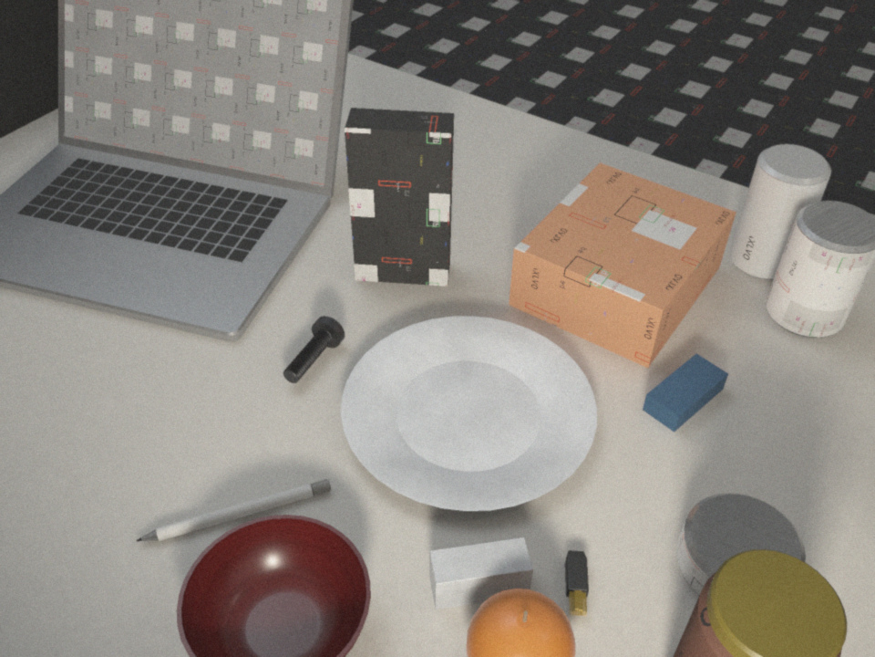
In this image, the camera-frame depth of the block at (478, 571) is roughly 23.7 in.
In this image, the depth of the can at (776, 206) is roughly 32.3 in.
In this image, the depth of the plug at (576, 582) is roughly 24.5 in.
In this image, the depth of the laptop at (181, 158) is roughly 39.1 in.
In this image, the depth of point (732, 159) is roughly 103.2 in.
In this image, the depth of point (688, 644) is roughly 20.1 in.
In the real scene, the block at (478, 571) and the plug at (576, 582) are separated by 3.0 in, point to point.
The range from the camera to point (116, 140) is 39.7 in.
